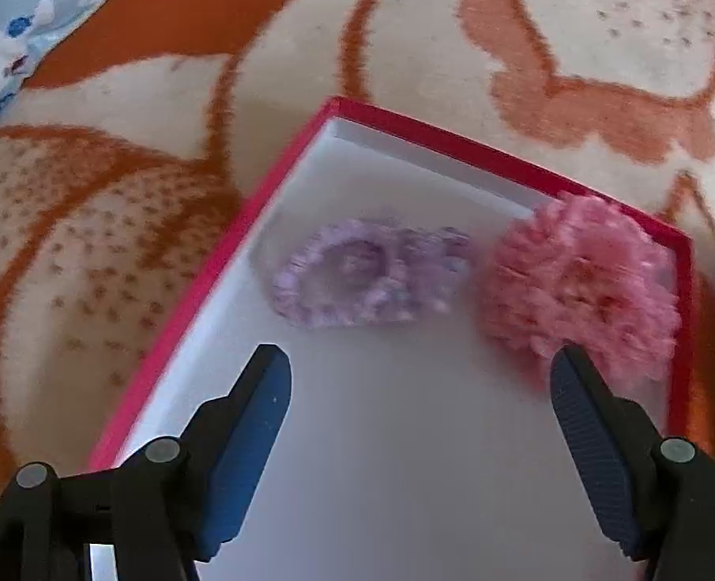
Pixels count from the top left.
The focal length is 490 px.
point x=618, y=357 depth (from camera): 18.0 centimeters
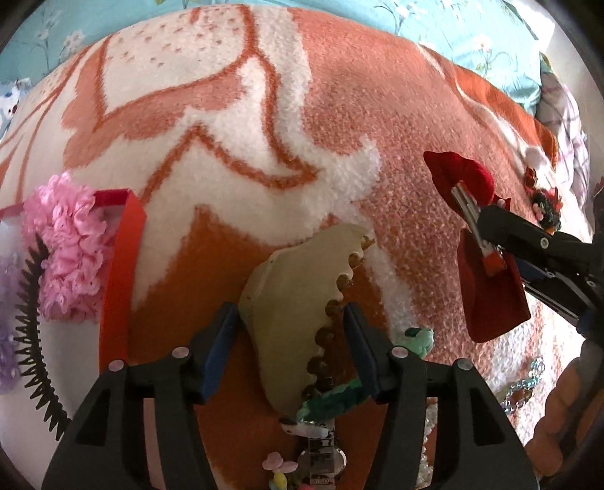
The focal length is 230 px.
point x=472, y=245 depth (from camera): 9.5 centimeters
